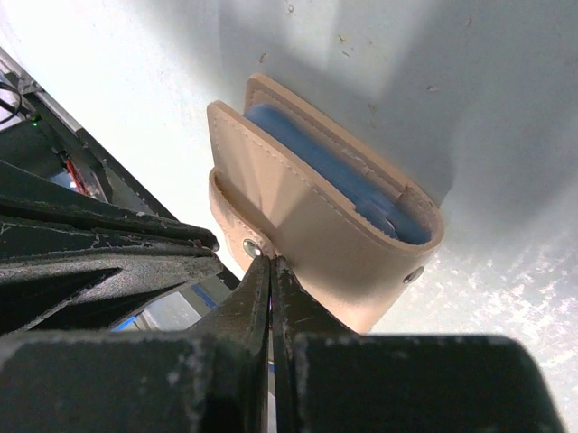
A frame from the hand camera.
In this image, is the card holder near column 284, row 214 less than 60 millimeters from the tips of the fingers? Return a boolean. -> true
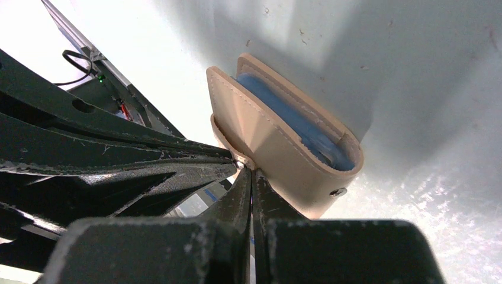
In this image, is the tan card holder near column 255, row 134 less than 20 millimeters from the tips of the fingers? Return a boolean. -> false
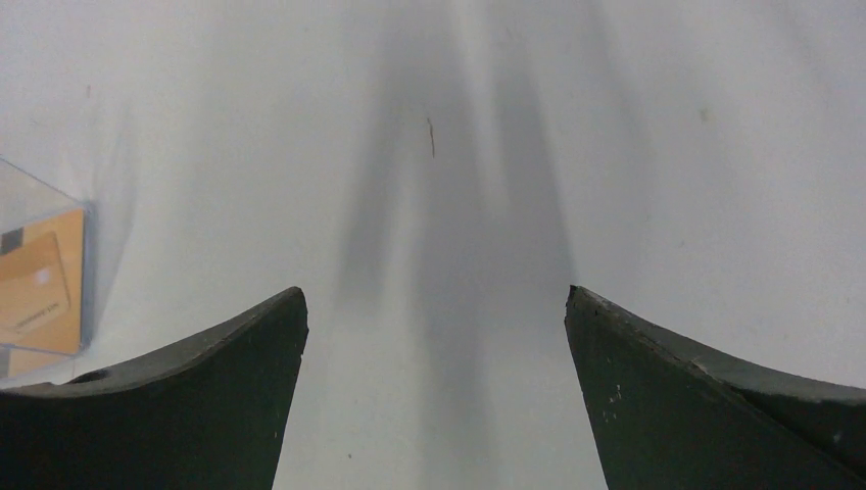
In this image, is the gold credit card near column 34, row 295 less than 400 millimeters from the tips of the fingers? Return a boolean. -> true
